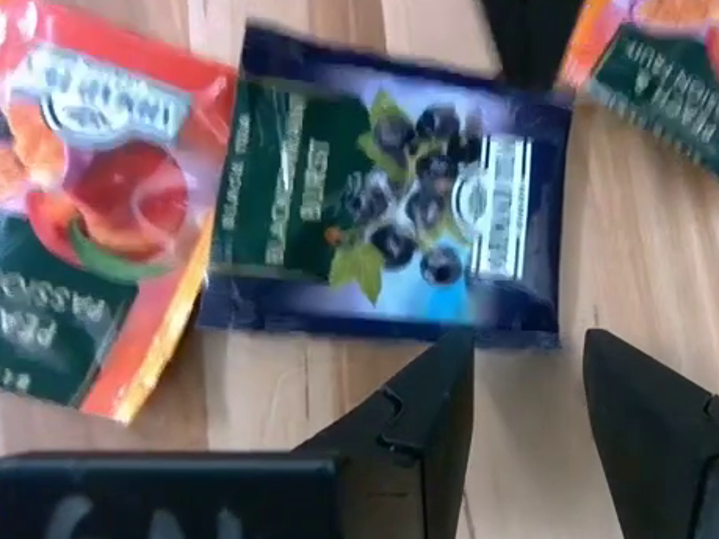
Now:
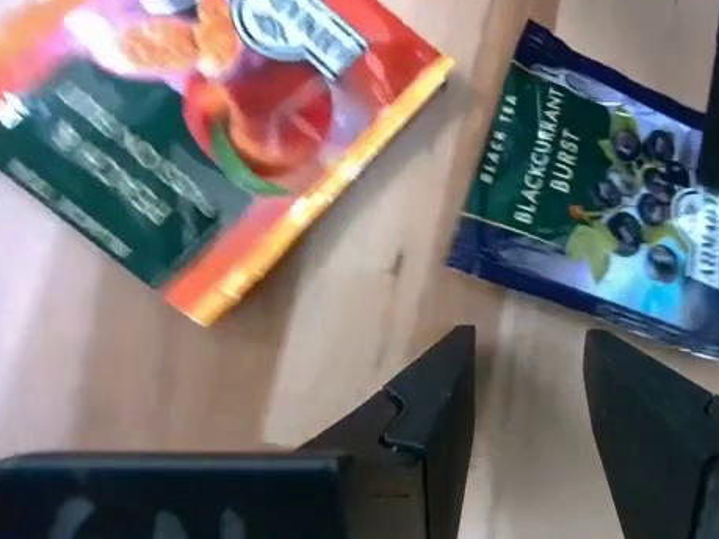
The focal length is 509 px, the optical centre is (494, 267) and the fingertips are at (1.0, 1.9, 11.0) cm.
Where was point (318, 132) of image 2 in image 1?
[178, 200]
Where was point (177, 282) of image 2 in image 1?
[92, 391]
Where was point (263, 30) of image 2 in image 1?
[83, 123]
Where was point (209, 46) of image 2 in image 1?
[35, 160]
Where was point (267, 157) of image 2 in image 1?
[137, 242]
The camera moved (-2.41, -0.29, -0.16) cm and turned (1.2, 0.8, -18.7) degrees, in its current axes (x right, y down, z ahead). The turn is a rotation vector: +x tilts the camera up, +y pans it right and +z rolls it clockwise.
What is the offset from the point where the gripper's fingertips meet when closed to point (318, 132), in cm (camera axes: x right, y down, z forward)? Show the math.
Same point in image 1: (178, 200)
Lens distortion: small
Corrected for the turn = (178, 200) rotated by (-1.2, -0.8, 18.7) degrees = (206, 111)
Disparity in x = 206 - 318 = -112 px
Pixels from centre = 206 - 494 = -288 px
Depth = (focal length * move right - pixels from centre * move ahead) / disparity = (509 * (-2.41) - (-288) * (-0.16)) / (-112) = (-1226.69 - 46.08) / (-112) = -1272.77 / (-112) = 11.4 cm
Right of the camera = (x - centre x) * depth / focal length = (318 - 494) * 11.4 / 509 = -3.9 cm
Down from the camera = (y - centre y) * depth / focal length = (132 - 267) * 11.4 / 509 = -3.0 cm
Offset = (right, down, depth) - fingertips = (-3.9, -3.0, 11.4) - (1.0, 1.9, 11.0) = (-4.9, -4.9, 0.4) cm
Between the fingers? no
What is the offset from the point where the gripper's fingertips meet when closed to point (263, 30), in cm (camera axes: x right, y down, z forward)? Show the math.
Same point in image 1: (83, 123)
Lens distortion: small
Corrected for the turn = (83, 123) rotated by (-1.2, -0.8, 18.7) degrees = (141, 8)
Disparity in x = 141 - 263 = -122 px
Pixels from centre = 141 - 494 = -353 px
Depth = (focal length * move right - pixels from centre * move ahead) / disparity = (509 * (-2.41) - (-353) * (-0.16)) / (-122) = (-1226.69 - 56.48) / (-122) = -1283.17 / (-122) = 10.5 cm
Right of the camera = (x - centre x) * depth / focal length = (263 - 494) * 10.5 / 509 = -4.8 cm
Down from the camera = (y - centre y) * depth / focal length = (30 - 267) * 10.5 / 509 = -4.9 cm
Offset = (right, down, depth) - fingertips = (-4.8, -4.9, 10.5) - (1.0, 1.9, 11.0) = (-5.8, -6.8, -0.5) cm
Between the fingers? no
